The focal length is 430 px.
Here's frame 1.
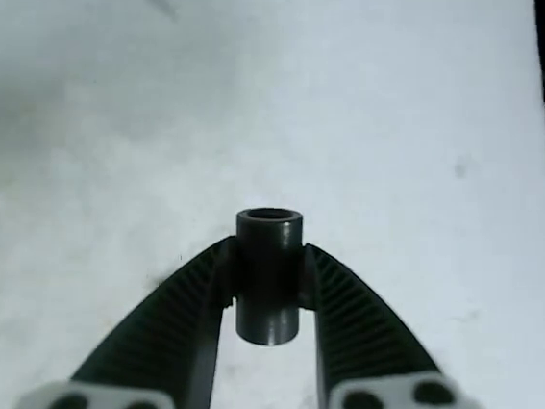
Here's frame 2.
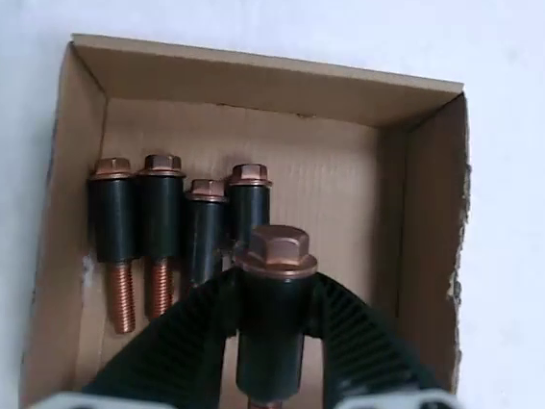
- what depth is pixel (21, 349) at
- 18.4 cm.
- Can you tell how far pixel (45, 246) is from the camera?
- 15.6 cm.
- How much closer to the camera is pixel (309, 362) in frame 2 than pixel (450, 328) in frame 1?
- 7.5 cm.
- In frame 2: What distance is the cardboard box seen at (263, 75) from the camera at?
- 15.8 cm.
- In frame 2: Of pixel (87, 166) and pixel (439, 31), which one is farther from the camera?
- Pixel (439, 31).
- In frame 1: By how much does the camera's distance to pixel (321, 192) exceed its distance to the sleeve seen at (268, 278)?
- 11.1 cm.
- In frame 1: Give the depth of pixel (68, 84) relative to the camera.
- 19.3 cm.
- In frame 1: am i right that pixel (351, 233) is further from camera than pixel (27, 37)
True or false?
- True.
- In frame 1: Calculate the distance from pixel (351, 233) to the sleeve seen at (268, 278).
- 12.7 cm.
